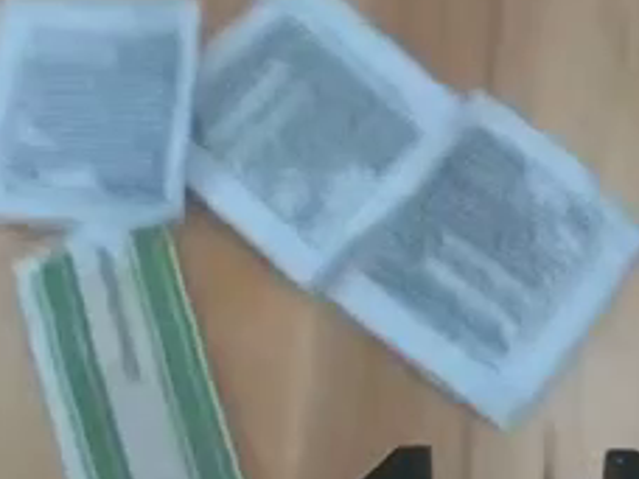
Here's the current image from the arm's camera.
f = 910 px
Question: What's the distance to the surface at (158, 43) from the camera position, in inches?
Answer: 8.1in

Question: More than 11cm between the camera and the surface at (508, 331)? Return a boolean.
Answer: true

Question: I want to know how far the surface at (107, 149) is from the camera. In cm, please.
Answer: 20.0cm

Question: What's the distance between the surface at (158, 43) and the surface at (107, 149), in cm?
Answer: 2.6cm

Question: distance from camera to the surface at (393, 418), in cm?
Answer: 18.2cm

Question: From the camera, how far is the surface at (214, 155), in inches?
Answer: 7.8in

